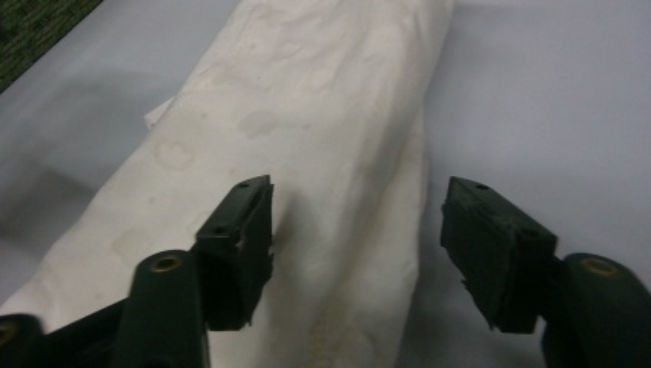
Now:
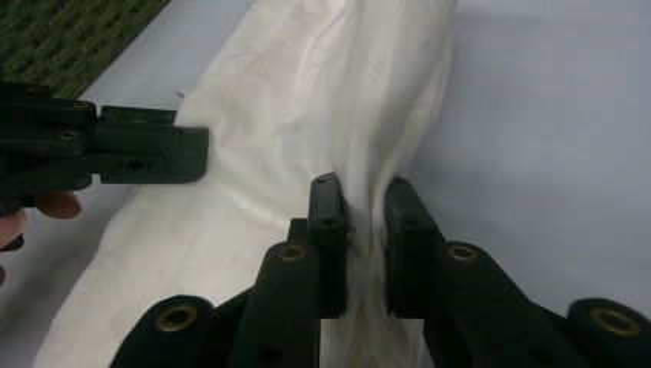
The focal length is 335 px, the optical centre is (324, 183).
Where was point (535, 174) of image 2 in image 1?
[480, 150]
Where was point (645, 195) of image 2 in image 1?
[591, 172]
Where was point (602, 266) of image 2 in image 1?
hidden
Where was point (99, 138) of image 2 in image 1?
moved
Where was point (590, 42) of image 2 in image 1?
[545, 17]
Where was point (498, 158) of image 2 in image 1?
[444, 135]
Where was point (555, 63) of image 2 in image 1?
[509, 38]
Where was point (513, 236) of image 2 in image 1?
hidden
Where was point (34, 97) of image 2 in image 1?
out of view
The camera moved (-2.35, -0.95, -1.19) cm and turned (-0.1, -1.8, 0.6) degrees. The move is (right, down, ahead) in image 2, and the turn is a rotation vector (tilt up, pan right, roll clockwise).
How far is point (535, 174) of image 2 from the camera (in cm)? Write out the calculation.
Same point in image 1: (480, 150)
Lens distortion: small
With the camera's turn undone = (480, 150) rotated by (0.1, 1.8, -0.6) degrees = (493, 147)
Parallax in x = 493 − 535 = -42 px
Pixels from centre = 493 − 324 = 169 px
Depth = (focal length × move right − pixels from centre × move ahead) / parallax = (335 × (-2.35) − 169 × (-1.19)) / (-42) = (-787.25 − (-201.11)) / (-42) = -586.14 / (-42) = 14.0 cm
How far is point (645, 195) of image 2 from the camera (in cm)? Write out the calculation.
Same point in image 1: (591, 172)
Lens distortion: small
With the camera's turn undone = (591, 172) rotated by (0.1, 1.8, -0.6) degrees = (609, 168)
Parallax in x = 609 − 645 = -36 px
Pixels from centre = 609 − 324 = 285 px
Depth = (focal length × move right − pixels from centre × move ahead) / parallax = (335 × (-2.35) − 285 × (-1.19)) / (-36) = (-787.25 − (-339.15)) / (-36) = -448.1 / (-36) = 12.4 cm
